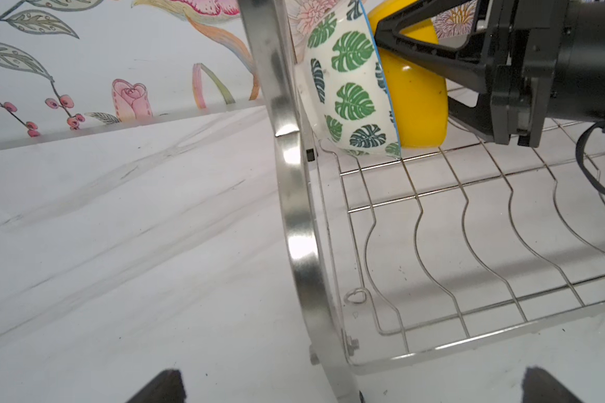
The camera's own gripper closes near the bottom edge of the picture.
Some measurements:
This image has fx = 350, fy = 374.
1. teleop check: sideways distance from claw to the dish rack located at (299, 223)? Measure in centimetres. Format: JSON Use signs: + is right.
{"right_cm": -1.9}
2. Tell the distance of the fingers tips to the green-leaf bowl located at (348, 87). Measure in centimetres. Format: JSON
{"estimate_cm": 16.7}
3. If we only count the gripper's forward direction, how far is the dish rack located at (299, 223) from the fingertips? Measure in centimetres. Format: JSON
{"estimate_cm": 5.2}
